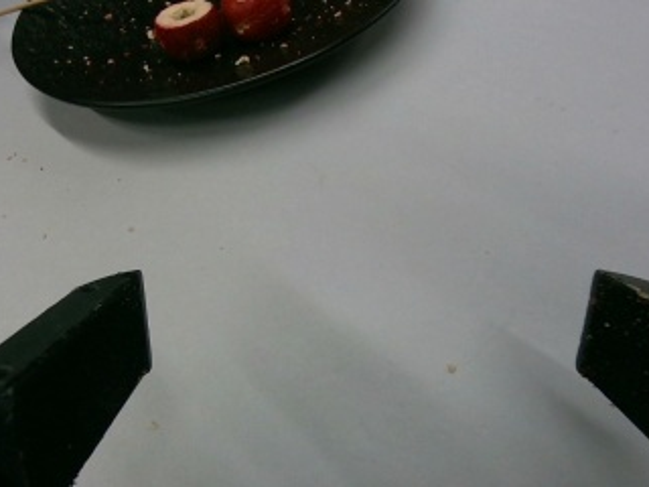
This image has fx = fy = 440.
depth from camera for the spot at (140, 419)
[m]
About 0.119 m.
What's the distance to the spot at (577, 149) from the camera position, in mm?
Depth: 146 mm.
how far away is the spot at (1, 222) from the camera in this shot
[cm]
Roughly 17.2 cm from the viewpoint.
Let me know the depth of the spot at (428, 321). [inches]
Its depth is about 4.8 in.
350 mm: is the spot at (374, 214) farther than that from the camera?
no
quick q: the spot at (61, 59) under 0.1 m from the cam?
no
